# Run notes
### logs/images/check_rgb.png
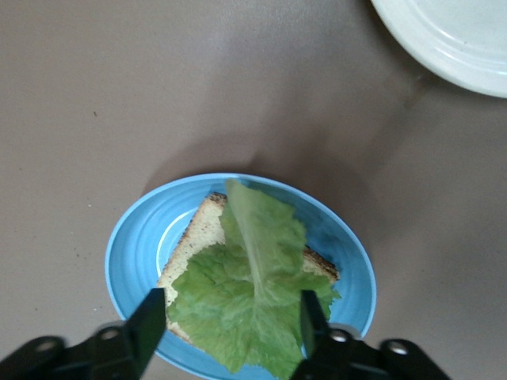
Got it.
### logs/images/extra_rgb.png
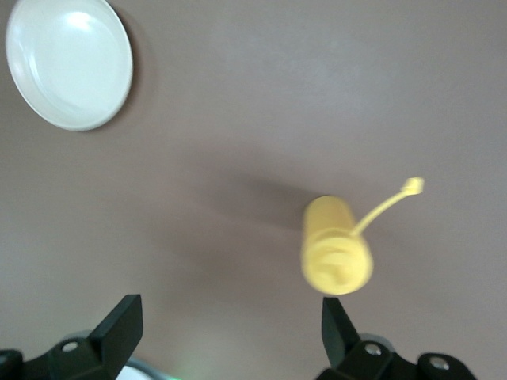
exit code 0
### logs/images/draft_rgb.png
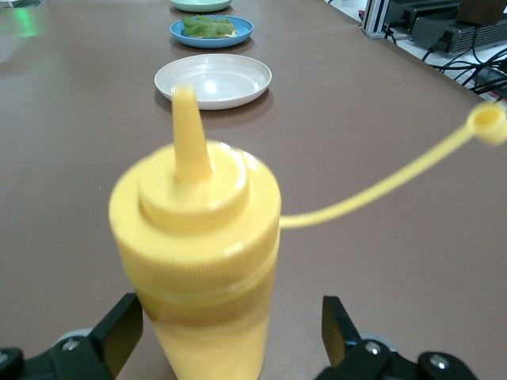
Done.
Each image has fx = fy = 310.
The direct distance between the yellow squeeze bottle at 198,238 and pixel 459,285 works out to twenty-seven centimetres.
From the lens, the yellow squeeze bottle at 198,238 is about nine centimetres away.
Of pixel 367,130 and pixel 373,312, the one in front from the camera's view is pixel 373,312.
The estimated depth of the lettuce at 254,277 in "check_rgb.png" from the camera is twenty-one centimetres.
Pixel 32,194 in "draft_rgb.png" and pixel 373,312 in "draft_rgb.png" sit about thirty-seven centimetres from each other.
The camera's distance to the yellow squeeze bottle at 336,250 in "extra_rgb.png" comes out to twenty-nine centimetres.
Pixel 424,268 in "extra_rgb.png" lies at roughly forty-five centimetres from the camera.
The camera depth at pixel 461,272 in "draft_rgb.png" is twenty-seven centimetres.
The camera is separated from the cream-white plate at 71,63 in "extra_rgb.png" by forty-six centimetres.
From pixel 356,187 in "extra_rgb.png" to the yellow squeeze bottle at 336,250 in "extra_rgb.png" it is seventeen centimetres.
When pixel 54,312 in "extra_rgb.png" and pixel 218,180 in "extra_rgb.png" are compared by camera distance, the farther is pixel 54,312 in "extra_rgb.png".
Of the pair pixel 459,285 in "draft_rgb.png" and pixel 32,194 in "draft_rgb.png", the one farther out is pixel 32,194 in "draft_rgb.png".
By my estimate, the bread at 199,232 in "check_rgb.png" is twenty-two centimetres from the camera.
